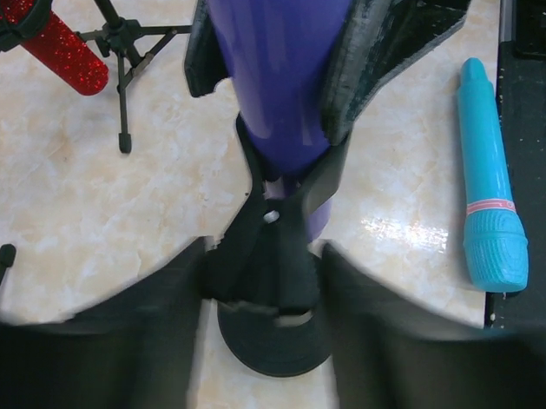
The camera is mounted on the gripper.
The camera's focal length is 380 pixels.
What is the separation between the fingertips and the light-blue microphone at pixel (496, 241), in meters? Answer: approximately 0.235 m
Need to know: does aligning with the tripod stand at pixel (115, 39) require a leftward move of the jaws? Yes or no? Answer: yes
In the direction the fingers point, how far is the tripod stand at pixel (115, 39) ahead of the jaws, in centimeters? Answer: approximately 29.8 cm
